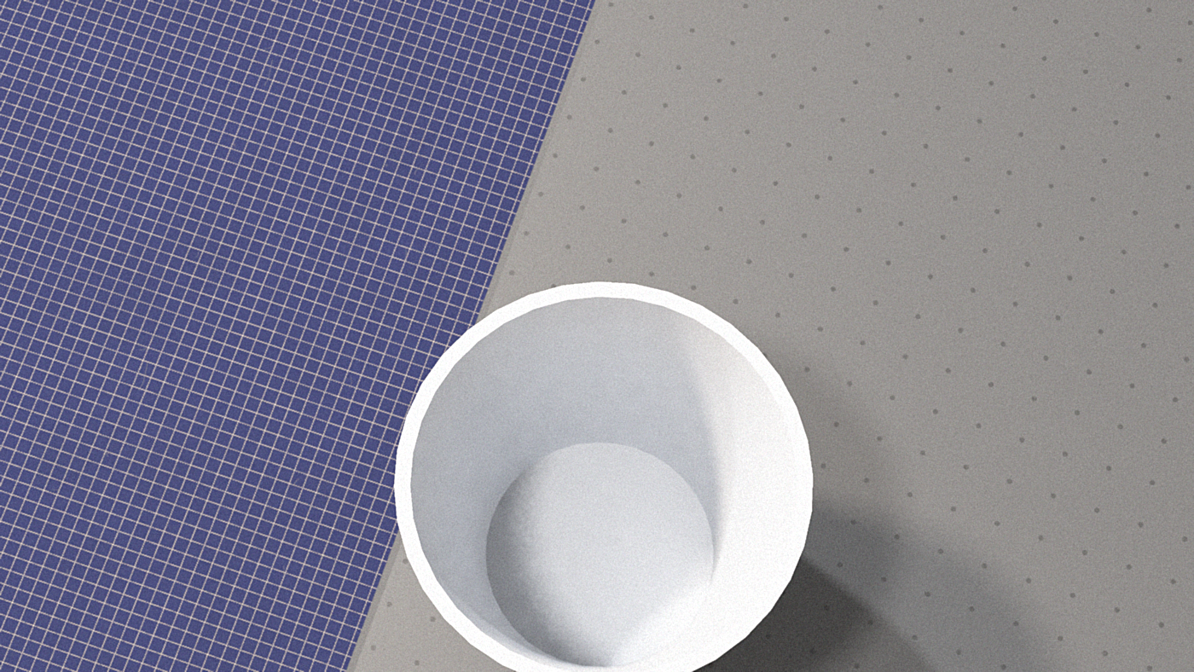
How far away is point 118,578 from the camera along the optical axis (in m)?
1.336

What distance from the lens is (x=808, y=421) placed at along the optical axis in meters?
0.543

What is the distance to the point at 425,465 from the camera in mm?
472

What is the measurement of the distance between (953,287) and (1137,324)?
44mm

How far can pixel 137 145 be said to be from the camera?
1.412 metres

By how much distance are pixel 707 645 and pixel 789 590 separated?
8.4 cm

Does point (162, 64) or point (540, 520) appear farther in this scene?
point (162, 64)

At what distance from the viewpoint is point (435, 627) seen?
0.528m

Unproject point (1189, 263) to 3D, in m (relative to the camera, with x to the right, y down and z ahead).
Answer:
(0.141, -0.017, 0.555)

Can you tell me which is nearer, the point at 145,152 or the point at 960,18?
the point at 960,18

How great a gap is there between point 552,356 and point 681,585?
0.069 meters

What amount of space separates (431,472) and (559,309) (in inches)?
1.68

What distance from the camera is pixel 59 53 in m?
1.429

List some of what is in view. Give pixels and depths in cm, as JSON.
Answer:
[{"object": "cup", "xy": [603, 483], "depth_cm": 53.4}]

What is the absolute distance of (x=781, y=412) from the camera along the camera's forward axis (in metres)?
0.465

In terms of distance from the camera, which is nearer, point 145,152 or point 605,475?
point 605,475

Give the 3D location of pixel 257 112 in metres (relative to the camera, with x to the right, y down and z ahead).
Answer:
(-0.207, -0.136, 1.419)

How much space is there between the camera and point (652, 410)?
51.6cm
